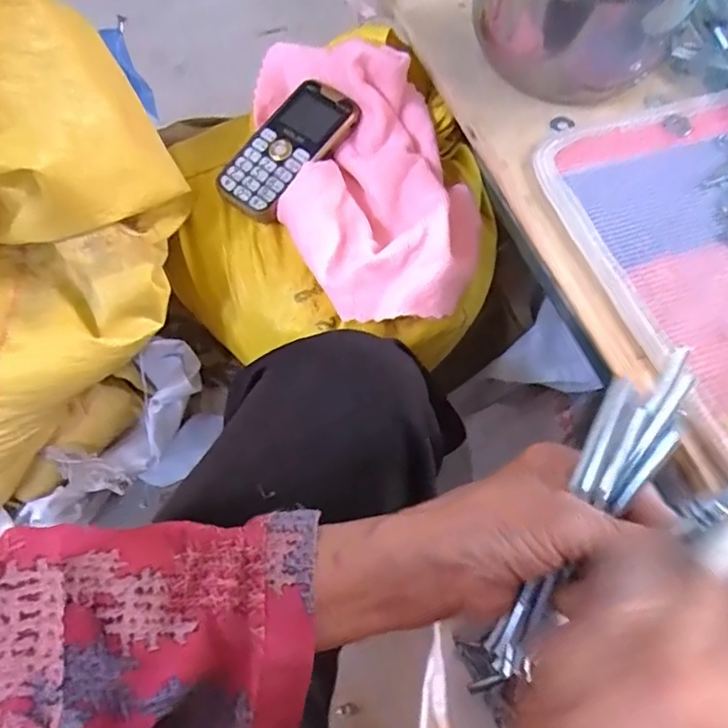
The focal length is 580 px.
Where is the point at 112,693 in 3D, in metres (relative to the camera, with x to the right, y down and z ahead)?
(-0.119, 0.155, 0.271)

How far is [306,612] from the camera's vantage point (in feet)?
0.887

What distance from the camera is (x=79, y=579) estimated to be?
0.284 m

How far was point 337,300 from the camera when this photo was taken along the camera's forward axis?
42.9 cm

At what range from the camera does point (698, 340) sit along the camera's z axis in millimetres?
334

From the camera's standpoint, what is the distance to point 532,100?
1.427 feet

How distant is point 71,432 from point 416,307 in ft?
1.050

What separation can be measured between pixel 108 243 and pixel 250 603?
27.3 centimetres

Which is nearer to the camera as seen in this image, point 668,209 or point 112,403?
point 668,209

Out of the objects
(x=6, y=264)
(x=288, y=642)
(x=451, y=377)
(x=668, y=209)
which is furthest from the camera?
(x=451, y=377)

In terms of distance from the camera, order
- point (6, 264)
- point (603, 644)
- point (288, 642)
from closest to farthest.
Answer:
point (603, 644)
point (288, 642)
point (6, 264)

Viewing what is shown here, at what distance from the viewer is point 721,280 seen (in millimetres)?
357

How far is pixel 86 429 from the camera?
0.514m

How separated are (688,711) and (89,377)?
394 millimetres

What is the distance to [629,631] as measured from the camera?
0.658 feet

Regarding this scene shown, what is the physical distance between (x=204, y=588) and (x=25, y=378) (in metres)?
0.213

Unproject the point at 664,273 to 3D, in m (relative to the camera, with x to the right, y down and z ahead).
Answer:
(0.188, -0.056, 0.360)

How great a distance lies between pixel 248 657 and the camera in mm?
265

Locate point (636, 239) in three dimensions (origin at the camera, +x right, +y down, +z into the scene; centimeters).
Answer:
(17.7, -8.1, 37.4)

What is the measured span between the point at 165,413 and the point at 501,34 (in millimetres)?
414

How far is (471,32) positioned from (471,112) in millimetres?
81

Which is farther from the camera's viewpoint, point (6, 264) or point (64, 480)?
point (64, 480)

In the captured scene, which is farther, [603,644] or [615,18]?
[615,18]
